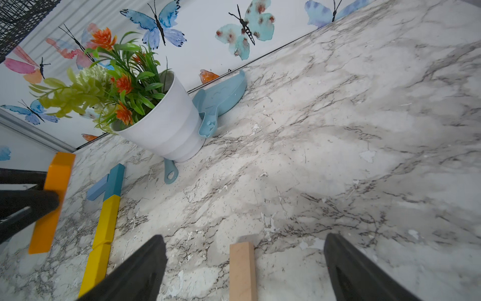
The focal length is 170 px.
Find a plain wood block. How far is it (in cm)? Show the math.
Location: (243, 284)
Edge pixels: (229, 271), (255, 271)
Span in pixels = 255 - 229 = 26 px
Real span ≈ 2.7 cm
Depth = focal length · real span / span in pixels = 170 · 2.7 / 26 = 17.7 cm
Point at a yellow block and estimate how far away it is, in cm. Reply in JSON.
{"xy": [106, 228], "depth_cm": 30.1}
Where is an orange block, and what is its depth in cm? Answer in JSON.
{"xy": [61, 167], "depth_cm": 14.2}
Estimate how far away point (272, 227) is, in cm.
19.7
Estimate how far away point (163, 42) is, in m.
0.430
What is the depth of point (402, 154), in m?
0.180
